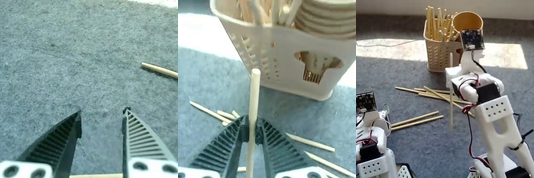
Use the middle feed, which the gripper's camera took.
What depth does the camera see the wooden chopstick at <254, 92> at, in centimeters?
The camera is 12.0 centimeters from the wooden chopstick at <254, 92>.

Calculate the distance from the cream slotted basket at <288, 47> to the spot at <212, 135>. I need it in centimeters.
19.9 centimeters or so.

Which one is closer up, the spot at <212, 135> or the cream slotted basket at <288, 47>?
The cream slotted basket at <288, 47> is closer to the camera.

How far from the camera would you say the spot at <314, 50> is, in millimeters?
That's 152 millimeters.

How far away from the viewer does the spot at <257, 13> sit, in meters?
0.129 meters or so.

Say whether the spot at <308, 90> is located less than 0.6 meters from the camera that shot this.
Yes

